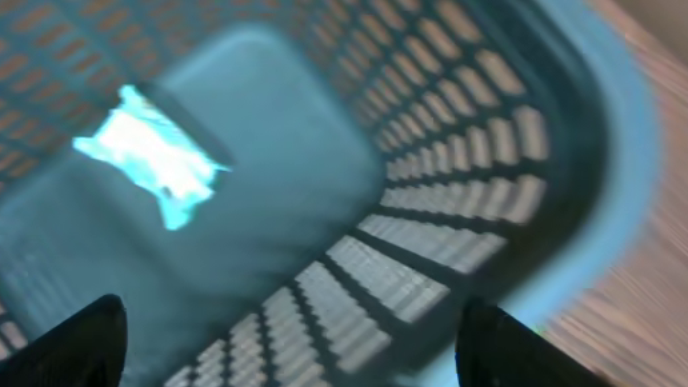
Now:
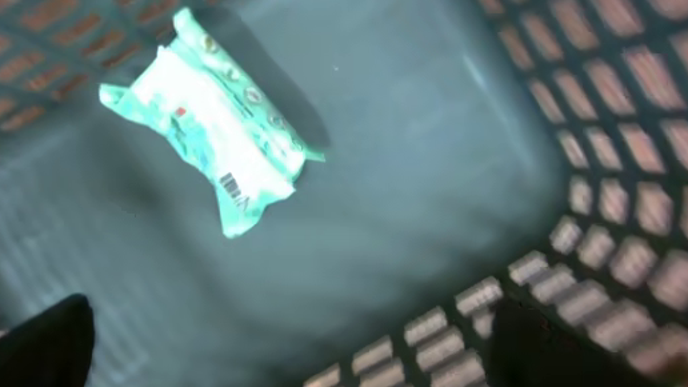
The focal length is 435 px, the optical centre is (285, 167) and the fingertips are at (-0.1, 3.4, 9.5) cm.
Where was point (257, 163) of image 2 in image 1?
[184, 175]
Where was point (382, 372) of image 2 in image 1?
[280, 309]
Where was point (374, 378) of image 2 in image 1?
[277, 317]
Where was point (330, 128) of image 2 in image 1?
[233, 152]
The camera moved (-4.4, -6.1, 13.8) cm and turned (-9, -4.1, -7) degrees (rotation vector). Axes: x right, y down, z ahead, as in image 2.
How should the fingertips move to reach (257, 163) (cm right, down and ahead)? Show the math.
Same point in image 1: (184, 175)
Lens distortion: small
Corrected for the turn = (184, 175) rotated by (9, 4.1, 7) degrees = (219, 96)
Shift in y = 96 - 163 = -67 px
Pixels from centre = 96 - 167 = -71 px
Depth = (focal length * move down - pixels from centre * move ahead) / shift = (435 * (-6.1) - (-71) * 13.8) / (-67) = (-2653.5 - (-979.8)) / (-67) = -1673.7 / (-67) = 25.0 cm
Right of the camera = (x - centre x) * depth / focal length = (257 - 285) * 25.0 / 435 = -1.6 cm
Down from the camera = (y - centre y) * depth / focal length = (163 - 167) * 25.0 / 435 = -0.2 cm
Offset = (right, down, depth) - fingertips = (-1.6, -0.2, 25.0) - (-0.1, 3.4, 9.5) = (-1.5, -3.6, 15.5) cm
Between the fingers? no
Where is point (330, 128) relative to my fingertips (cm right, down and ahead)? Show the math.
Same point in image 1: (233, 152)
Lens distortion: small
Corrected for the turn = (233, 152) rotated by (9, 4.1, 7) degrees = (270, 79)
Shift in x = 270 - 330 = -60 px
Pixels from centre = 270 - 285 = -15 px
Depth = (focal length * move right - pixels from centre * move ahead) / shift = (435 * (-4.4) - (-15) * 13.8) / (-60) = (-1914 - (-207)) / (-60) = -1707 / (-60) = 28.4 cm
Right of the camera = (x - centre x) * depth / focal length = (330 - 285) * 28.4 / 435 = 2.9 cm
Down from the camera = (y - centre y) * depth / focal length = (128 - 167) * 28.4 / 435 = -2.5 cm
Offset = (right, down, depth) - fingertips = (2.9, -2.5, 28.4) - (-0.1, 3.4, 9.5) = (3.0, -5.9, 18.9) cm
Between the fingers? no
